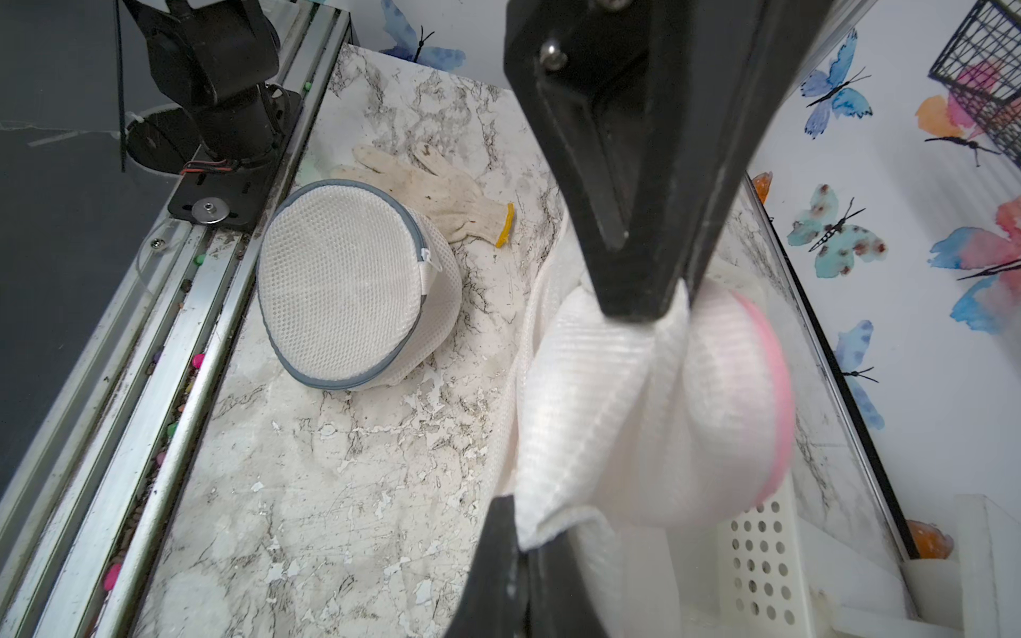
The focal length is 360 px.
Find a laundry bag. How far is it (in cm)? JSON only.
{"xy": [359, 277], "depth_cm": 30.1}
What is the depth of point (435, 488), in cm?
30.8
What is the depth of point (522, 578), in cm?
6.5
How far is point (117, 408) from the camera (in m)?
0.271
